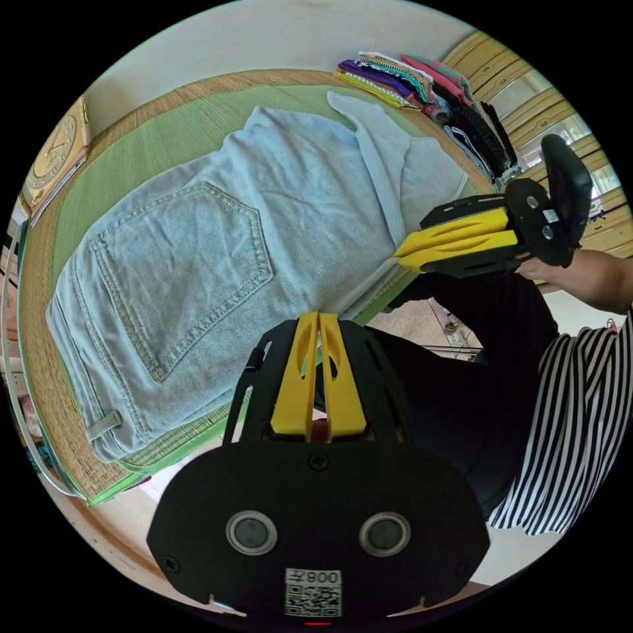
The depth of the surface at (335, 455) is 4.8 cm.
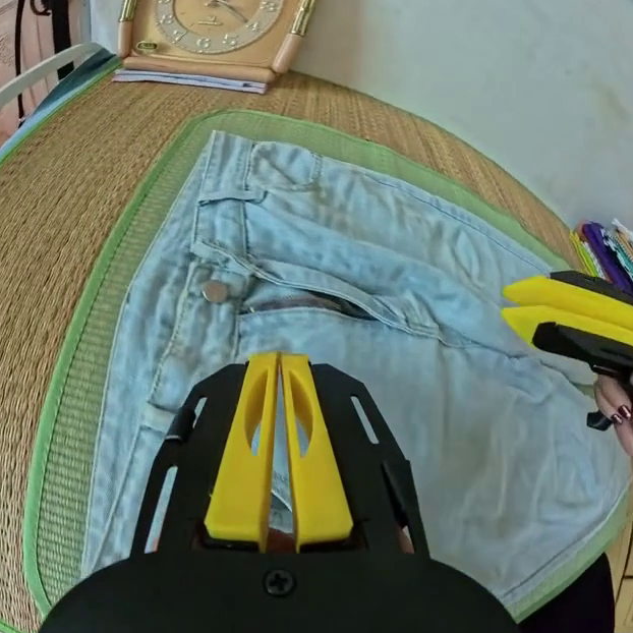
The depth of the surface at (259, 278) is 26.4 cm.
